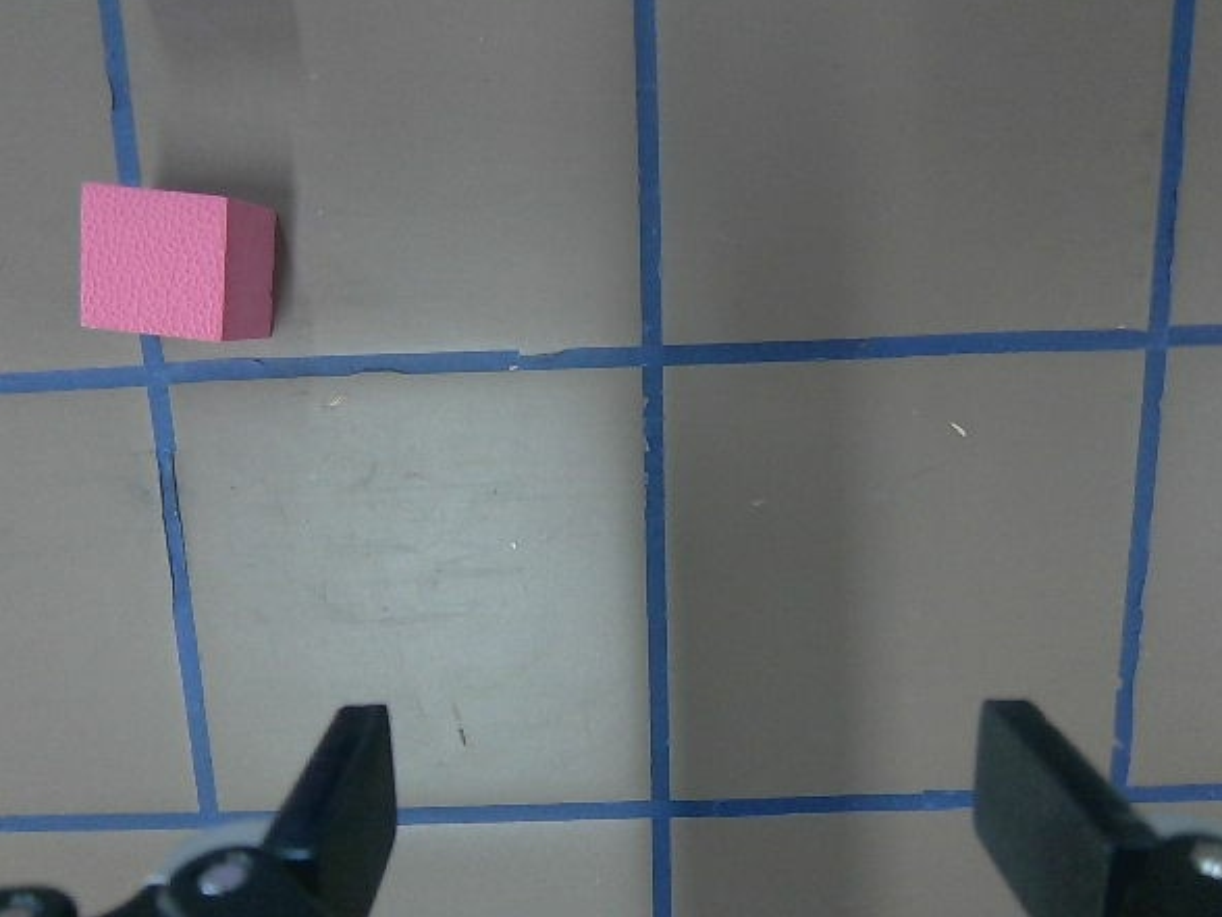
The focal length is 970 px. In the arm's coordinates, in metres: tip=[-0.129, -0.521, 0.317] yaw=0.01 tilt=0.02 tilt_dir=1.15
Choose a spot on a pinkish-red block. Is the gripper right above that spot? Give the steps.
Pinkish-red block: pixel (173, 263)
Spot straight below the gripper: (645, 442)
Gap right in the picture ≈ -0.194 m
Gap up in the picture ≈ 0.087 m
Picture right, in the arm's axes = (cos(yaw), sin(yaw)) = (cos(0.01), sin(0.01)) = (1.000, 0.010)
Picture up, in the arm's axes = (-sin(yaw), cos(yaw)) = (-0.010, 1.000)
Move = gap right × picture right + gap up × picture up = -0.194 × (1.000, 0.010) + 0.087 × (-0.010, 1.000) = (-0.195, 0.085) m
Goal = tip + move = (-0.129, -0.521) + (-0.195, 0.085) = (-0.324, -0.436) m
Length of the move = √((-0.195)² + 0.085²) = 0.213 m
Lined up (within 0.02 m)? 0.213 ≥ 0.02, so no
